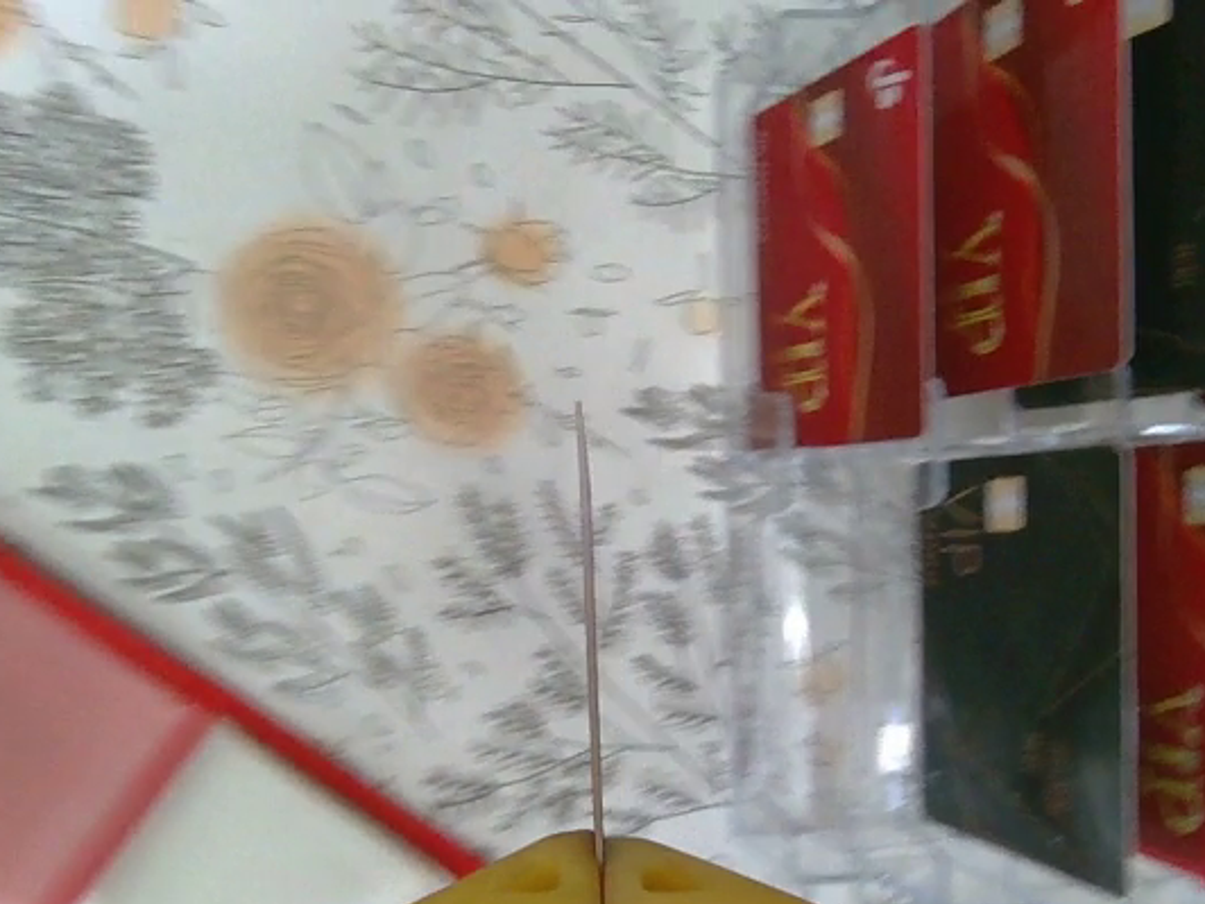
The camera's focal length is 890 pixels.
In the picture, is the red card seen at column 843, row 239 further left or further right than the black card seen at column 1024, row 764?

Left.

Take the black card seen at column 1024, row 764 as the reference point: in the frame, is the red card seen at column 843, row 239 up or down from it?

Up.

